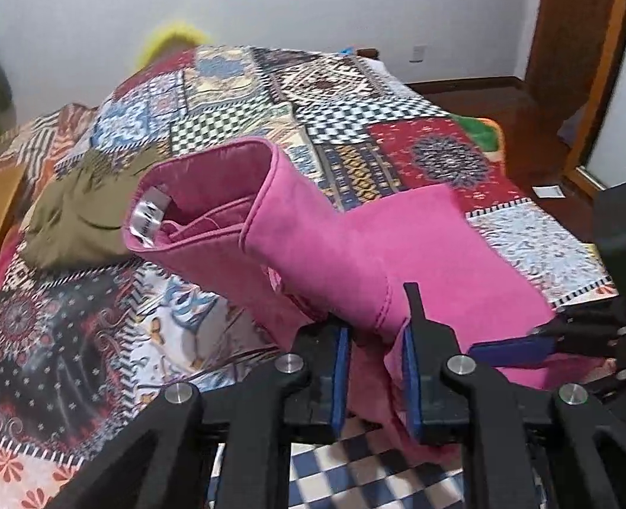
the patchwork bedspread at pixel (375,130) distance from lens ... 51 centimetres
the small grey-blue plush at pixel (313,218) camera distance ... No small grey-blue plush in view
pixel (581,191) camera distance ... 119 centimetres
